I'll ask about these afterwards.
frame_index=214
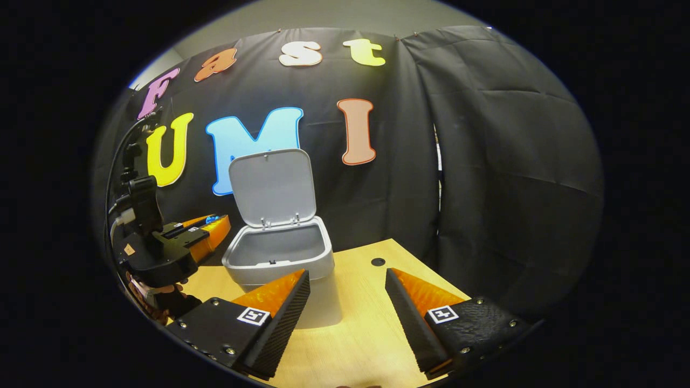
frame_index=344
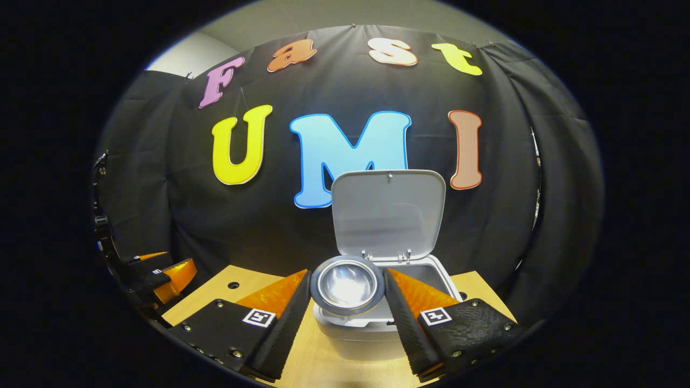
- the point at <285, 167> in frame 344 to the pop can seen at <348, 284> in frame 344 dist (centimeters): 44.6
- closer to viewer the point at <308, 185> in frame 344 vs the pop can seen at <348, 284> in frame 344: pop can seen at <348, 284> in frame 344
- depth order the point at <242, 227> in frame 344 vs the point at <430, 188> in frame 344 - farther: point at <242, 227> in frame 344
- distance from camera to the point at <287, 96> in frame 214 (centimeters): 48.1
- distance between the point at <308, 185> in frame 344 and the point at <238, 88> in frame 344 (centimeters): 59.1
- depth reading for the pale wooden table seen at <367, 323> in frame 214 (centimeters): 31.9
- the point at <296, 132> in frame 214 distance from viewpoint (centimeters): 52.0
